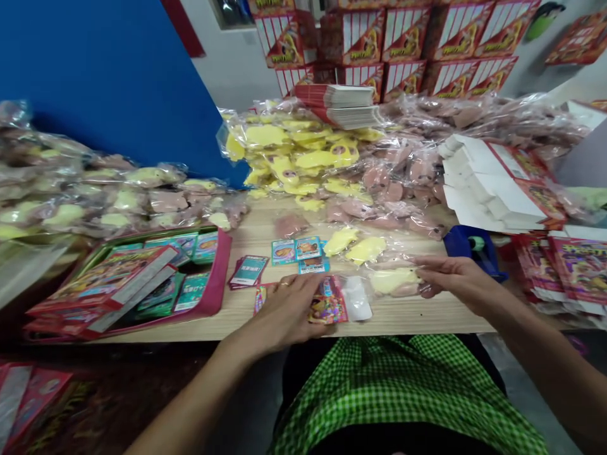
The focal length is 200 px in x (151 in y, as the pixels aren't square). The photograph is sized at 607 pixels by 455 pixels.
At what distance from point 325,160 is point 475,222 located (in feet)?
1.329

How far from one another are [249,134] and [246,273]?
0.435 metres

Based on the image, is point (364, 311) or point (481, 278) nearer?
point (481, 278)

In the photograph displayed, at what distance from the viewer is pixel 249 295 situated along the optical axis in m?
0.414

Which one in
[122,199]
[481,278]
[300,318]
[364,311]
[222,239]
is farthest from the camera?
[122,199]

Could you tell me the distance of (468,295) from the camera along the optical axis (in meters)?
0.209

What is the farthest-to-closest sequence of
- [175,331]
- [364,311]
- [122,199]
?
[122,199] > [175,331] > [364,311]

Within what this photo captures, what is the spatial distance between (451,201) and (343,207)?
25.3 centimetres

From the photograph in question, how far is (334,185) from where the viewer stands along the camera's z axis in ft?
1.966

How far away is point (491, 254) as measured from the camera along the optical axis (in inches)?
12.34

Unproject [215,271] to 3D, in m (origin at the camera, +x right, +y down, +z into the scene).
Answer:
(-0.164, 0.110, 0.412)

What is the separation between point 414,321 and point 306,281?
0.204 metres

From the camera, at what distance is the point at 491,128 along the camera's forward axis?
0.462 meters

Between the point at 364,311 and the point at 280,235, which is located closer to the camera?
the point at 364,311

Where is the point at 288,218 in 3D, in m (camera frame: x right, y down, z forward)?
(-0.038, -0.030, 0.549)

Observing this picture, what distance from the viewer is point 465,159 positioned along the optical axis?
409 millimetres

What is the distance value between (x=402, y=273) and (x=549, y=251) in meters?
0.301

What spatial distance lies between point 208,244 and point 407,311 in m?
0.448

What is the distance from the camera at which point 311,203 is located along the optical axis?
578 millimetres

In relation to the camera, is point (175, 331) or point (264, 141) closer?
point (175, 331)

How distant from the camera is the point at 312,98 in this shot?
48.2 centimetres

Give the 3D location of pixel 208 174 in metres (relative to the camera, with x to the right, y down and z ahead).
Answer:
(-0.272, -0.206, 0.644)

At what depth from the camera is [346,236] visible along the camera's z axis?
0.436 meters
